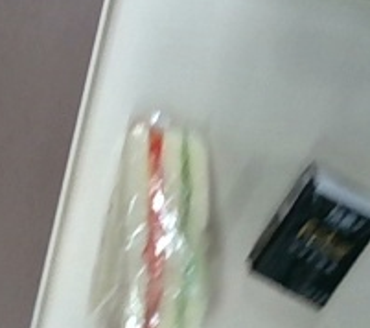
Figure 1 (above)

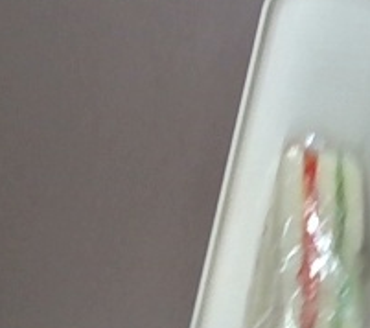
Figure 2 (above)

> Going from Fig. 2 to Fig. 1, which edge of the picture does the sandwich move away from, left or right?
Right.
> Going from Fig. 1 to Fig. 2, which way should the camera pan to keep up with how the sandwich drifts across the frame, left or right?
Right.
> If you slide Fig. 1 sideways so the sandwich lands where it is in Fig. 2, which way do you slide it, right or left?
Right.
